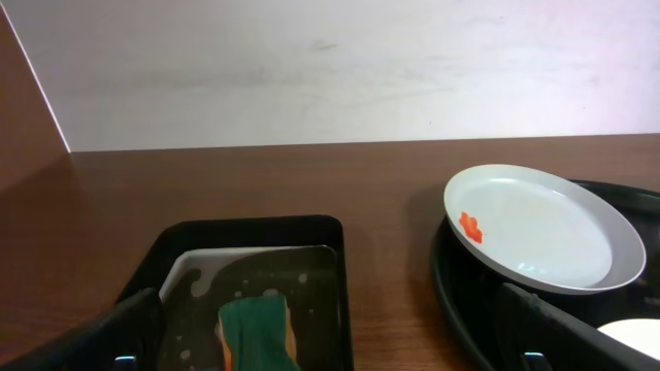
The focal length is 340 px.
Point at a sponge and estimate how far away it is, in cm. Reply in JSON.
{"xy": [258, 338], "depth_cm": 24.8}
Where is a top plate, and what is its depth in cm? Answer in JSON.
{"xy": [547, 233], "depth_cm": 36.1}
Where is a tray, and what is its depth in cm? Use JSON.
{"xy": [466, 282], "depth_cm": 30.8}
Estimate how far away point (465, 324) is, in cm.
26.3
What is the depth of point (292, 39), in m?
0.550
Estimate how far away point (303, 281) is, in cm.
32.5
